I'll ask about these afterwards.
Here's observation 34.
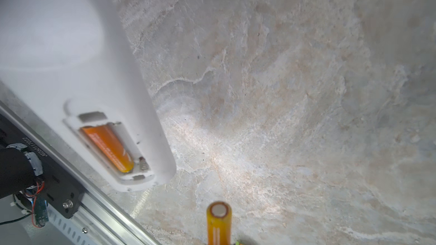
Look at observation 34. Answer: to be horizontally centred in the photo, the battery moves right.
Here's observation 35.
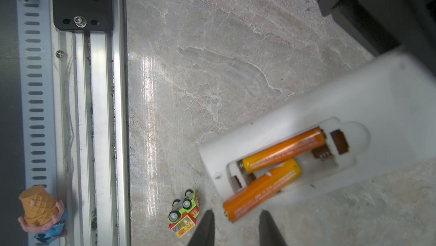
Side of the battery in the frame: right.
